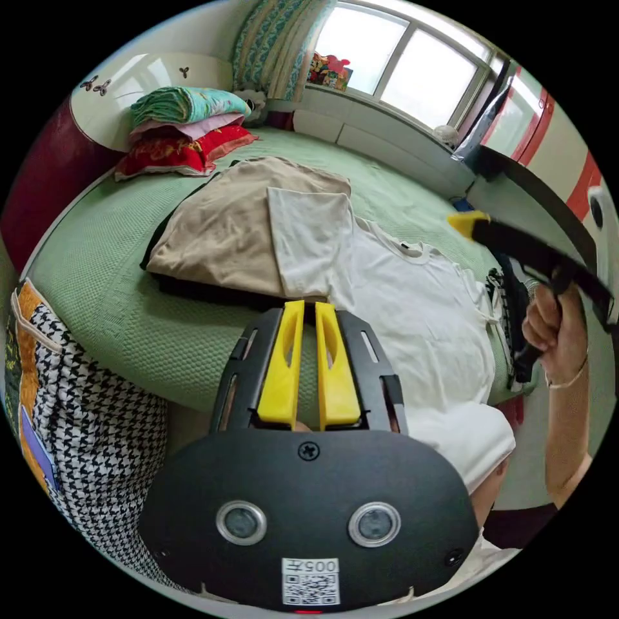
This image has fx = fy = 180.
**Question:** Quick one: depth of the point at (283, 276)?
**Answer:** 22.3 cm.

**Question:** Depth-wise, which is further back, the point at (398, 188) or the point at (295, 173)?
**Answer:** The point at (398, 188).

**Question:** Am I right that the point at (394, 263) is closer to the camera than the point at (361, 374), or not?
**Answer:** No.

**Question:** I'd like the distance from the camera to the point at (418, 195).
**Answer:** 80.6 cm.

